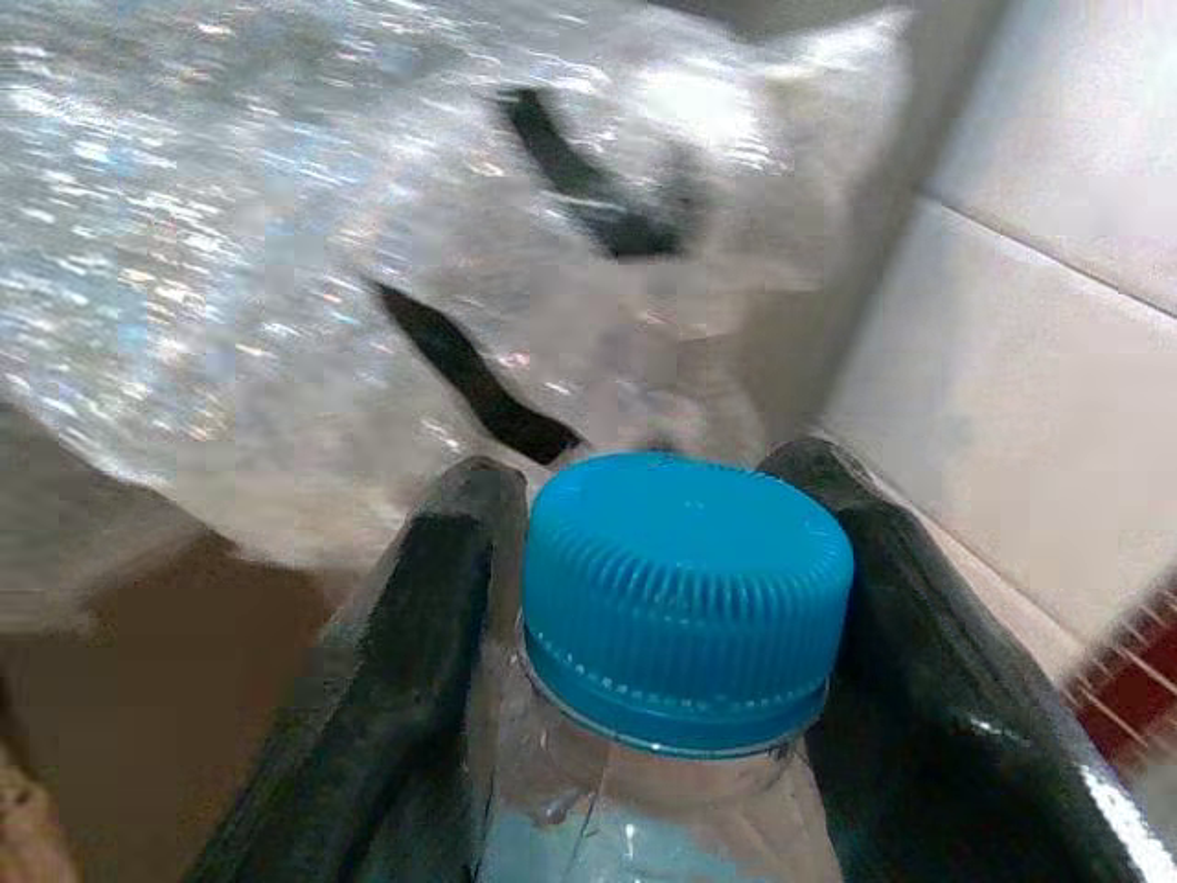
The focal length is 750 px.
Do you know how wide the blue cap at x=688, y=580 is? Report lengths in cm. 2.9 centimeters.
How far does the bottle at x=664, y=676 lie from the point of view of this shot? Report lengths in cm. 6.2 centimeters.
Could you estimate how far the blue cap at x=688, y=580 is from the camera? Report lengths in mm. 61 millimeters.
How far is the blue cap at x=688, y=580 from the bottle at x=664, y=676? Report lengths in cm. 0.8 centimeters.
